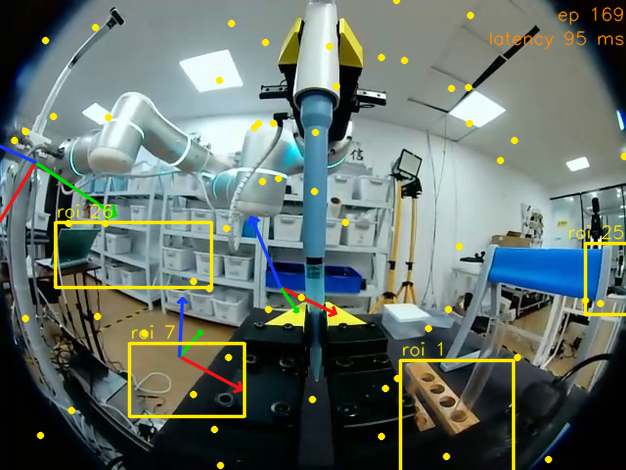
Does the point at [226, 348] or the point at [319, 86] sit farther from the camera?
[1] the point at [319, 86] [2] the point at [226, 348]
[2] the point at [226, 348]
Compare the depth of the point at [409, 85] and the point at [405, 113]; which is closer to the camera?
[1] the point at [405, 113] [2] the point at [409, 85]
[2] the point at [409, 85]
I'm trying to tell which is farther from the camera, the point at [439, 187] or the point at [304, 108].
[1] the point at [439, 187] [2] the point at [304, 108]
[1] the point at [439, 187]
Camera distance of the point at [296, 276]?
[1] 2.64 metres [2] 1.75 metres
[2] 1.75 metres
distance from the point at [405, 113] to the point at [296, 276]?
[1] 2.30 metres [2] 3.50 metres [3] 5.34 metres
[1] 2.30 metres
